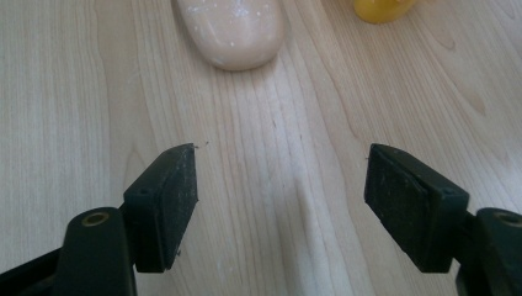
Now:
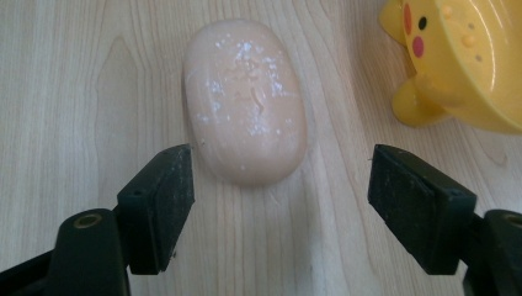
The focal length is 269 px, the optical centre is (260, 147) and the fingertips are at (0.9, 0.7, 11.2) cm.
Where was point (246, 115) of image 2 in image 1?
[230, 2]
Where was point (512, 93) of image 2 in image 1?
out of view
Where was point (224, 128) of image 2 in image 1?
[213, 14]
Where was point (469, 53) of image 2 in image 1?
out of view
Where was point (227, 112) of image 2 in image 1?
[214, 2]
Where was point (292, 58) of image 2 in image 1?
out of view
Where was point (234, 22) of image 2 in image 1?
out of view
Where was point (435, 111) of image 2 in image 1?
[390, 5]
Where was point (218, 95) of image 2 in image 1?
out of view
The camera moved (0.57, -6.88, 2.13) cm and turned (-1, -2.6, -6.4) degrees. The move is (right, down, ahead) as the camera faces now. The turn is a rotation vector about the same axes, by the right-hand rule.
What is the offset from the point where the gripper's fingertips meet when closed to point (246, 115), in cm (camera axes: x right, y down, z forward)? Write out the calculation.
Same point in image 1: (230, 2)
Lens distortion: small
Corrected for the turn = (230, 2) rotated by (1, 2.6, 6.4) degrees = (259, -5)
Disparity in y = -5 - 115 = -120 px
Pixels from centre = -5 - 147 = -152 px
Depth = (focal length * move down - pixels from centre * move ahead) / disparity = (269 * (-6.88) - (-152) * 2.13) / (-120) = (-1850.72 - (-323.76)) / (-120) = -1526.96 / (-120) = 12.7 cm
Right of the camera = (x - centre x) * depth / focal length = (246 - 260) * 12.7 / 269 = -0.7 cm
Down from the camera = (y - centre y) * depth / focal length = (115 - 147) * 12.7 / 269 = -1.5 cm
From the fingertips = (right, down, depth) - fingertips = (-0.7, -1.5, 12.7) - (0.9, 0.7, 11.2) = (-1.6, -2.2, 1.5) cm
Between the fingers? no
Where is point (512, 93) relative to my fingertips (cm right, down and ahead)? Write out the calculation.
Same point in image 1: out of view, so can't triangulate
Estimated depth ≈ 13.5 cm
Right of the camera ≈ 12.8 cm
Down from the camera ≈ -2.8 cm
From the fingertips = (right, down, depth) - fingertips = (12.8, -2.8, 13.5) - (0.9, 0.7, 11.2) = (11.9, -3.5, 2.3) cm
Between the fingers? no
